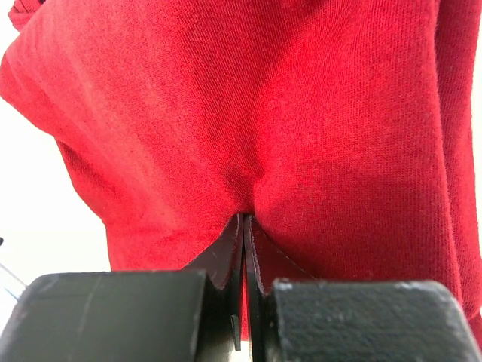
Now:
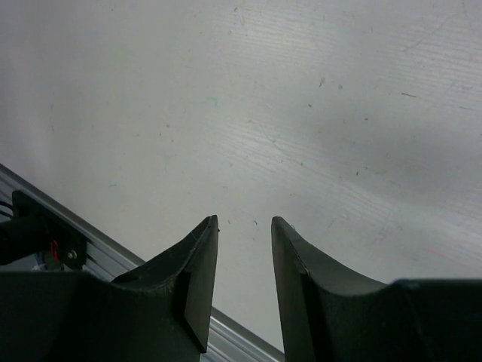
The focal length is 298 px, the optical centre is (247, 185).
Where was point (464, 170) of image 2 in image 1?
out of view
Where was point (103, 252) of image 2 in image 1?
out of view
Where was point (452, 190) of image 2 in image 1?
out of view
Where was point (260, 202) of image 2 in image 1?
out of view
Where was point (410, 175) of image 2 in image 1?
out of view
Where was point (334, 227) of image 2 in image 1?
out of view
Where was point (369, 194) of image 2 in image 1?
out of view
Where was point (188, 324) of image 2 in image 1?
on the gripper
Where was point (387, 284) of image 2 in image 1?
on the gripper
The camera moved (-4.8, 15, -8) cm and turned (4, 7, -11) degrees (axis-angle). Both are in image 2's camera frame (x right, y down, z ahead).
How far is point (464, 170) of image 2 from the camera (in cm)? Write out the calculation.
Same point in image 1: out of view, so can't triangulate
Estimated depth ≈ 19.8 cm
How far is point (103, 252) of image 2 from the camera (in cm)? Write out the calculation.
Same point in image 1: out of view, so can't triangulate
Estimated depth ≈ 43.3 cm
